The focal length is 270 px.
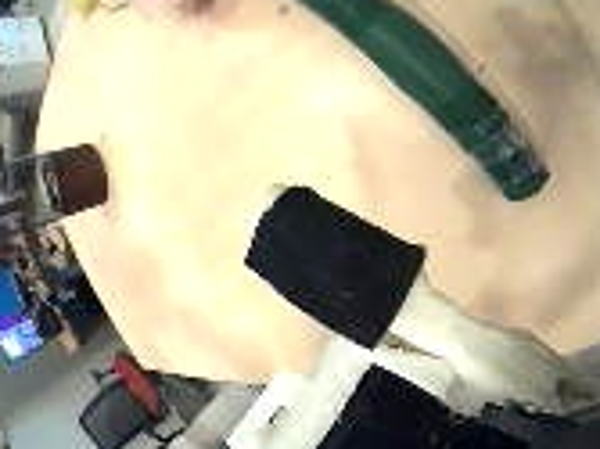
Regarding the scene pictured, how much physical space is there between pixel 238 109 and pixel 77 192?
1.043ft

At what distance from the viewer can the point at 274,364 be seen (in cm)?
34.9

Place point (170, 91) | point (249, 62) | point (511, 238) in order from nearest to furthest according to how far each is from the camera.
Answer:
point (511, 238) → point (249, 62) → point (170, 91)

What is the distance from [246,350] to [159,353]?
31.8 cm

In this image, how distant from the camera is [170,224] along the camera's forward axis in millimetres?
343

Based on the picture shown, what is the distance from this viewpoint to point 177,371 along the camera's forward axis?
0.526 metres

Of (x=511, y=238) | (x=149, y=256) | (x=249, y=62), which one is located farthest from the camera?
(x=149, y=256)

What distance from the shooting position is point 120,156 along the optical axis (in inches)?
13.66

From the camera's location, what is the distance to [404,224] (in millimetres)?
211

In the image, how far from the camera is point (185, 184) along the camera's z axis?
30.4 centimetres

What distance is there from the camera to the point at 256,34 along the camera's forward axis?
0.663ft

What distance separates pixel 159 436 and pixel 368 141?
6.228 feet

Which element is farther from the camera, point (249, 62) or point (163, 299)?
point (163, 299)

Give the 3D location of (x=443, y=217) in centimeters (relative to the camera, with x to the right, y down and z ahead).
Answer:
(10.9, -0.5, 19.6)

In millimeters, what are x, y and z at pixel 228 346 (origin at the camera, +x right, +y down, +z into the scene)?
(-107, 189, 385)

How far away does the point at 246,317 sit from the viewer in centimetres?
33.8

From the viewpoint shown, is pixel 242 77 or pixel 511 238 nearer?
pixel 511 238

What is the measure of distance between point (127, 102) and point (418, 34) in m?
0.350

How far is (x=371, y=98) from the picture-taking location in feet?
0.616

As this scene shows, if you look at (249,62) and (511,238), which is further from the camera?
(249,62)

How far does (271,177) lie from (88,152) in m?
0.354

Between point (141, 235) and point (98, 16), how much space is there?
0.360 m

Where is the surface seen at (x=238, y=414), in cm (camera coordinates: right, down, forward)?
(-10.4, 35.6, 43.1)
